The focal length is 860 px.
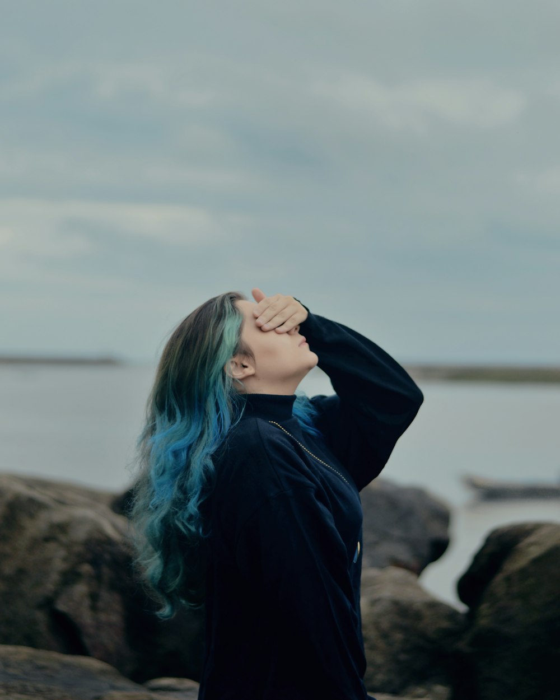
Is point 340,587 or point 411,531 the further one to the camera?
point 411,531

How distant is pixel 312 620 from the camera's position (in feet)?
7.42

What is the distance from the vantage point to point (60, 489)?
19.9ft

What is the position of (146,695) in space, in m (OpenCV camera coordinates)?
(-0.52, 1.35, 3.38)

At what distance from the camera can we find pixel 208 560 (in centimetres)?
256

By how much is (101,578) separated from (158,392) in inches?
82.2

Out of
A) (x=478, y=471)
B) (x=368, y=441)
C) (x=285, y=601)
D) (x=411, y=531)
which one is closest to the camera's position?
(x=285, y=601)

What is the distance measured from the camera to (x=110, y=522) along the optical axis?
187 inches

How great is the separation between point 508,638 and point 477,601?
399 millimetres

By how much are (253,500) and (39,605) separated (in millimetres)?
2463

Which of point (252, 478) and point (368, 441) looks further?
point (368, 441)

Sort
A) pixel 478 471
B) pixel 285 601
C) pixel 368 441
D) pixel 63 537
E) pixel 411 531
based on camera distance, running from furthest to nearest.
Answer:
pixel 478 471, pixel 411 531, pixel 63 537, pixel 368 441, pixel 285 601

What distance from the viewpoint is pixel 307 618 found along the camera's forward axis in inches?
89.0

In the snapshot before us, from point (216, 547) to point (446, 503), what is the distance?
20.9ft

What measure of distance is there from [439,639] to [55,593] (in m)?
2.01

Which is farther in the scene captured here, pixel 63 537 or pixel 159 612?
pixel 63 537

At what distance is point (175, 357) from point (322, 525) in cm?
68

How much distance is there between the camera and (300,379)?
2658mm

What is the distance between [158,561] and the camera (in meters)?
2.73

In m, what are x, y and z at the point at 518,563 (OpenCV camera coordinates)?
(1.14, 1.01, 4.11)

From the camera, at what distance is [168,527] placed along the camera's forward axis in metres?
2.65

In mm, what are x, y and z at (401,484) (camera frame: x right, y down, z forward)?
(1196, 1323, 8477)

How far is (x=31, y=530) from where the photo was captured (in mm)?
4461
